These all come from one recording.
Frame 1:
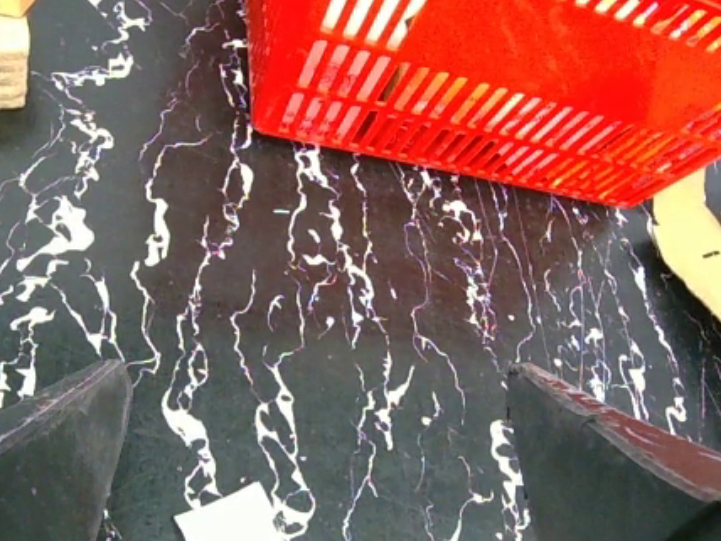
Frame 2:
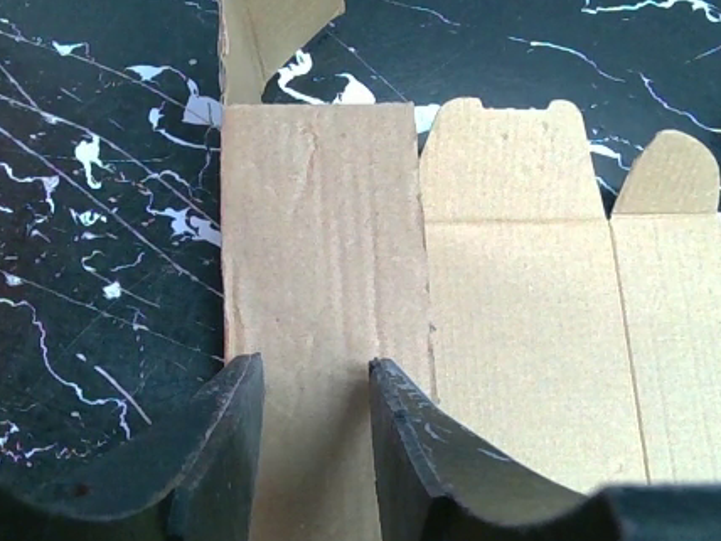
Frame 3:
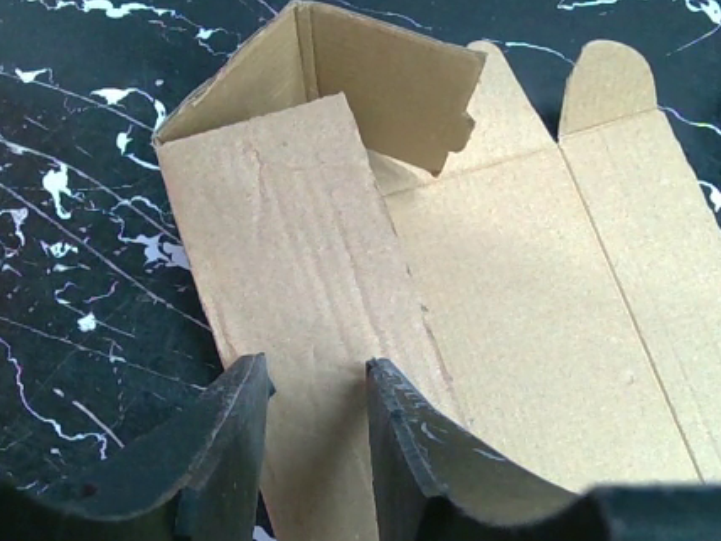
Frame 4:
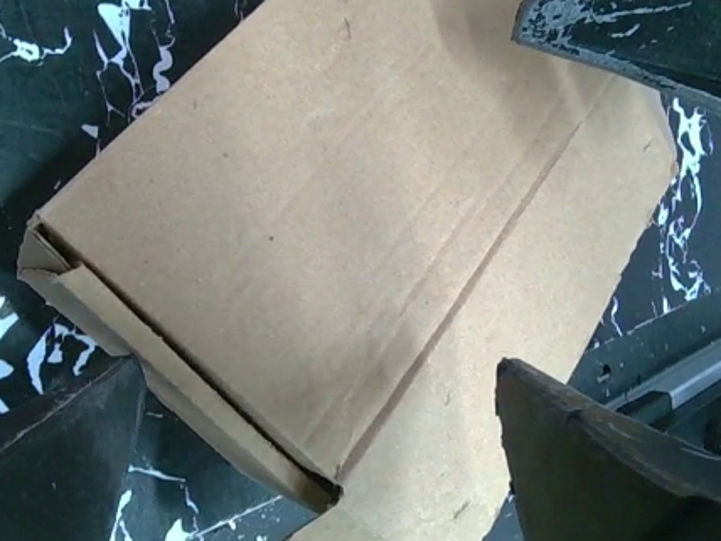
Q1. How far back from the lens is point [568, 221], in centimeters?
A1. It's about 20.8 cm away.

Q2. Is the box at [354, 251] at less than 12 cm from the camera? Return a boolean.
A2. false

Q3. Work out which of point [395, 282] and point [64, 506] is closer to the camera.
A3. Point [64, 506].

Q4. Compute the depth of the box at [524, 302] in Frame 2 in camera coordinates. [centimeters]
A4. 26.0 cm.

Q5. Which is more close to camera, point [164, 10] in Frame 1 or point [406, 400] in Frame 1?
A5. I'd say point [406, 400] in Frame 1.

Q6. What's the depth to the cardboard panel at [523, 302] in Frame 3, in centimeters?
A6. Looks like 25.6 cm.

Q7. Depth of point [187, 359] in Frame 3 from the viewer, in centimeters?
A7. It's about 23.5 cm away.

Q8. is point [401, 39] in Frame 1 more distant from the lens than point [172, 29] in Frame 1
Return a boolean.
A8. false

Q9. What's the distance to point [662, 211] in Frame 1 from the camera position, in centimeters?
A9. Its depth is about 67.8 cm.

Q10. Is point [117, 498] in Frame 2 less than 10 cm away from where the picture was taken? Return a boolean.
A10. true

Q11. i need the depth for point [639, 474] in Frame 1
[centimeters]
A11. 8.8 cm or so.

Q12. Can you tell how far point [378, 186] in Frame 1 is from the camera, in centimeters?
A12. It's 52.4 cm away.

